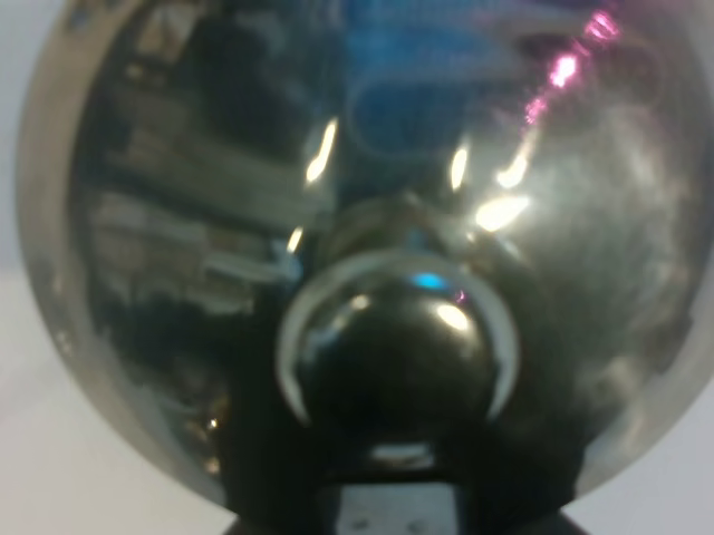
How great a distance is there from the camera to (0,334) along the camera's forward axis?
222 mm

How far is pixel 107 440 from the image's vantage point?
0.291 m
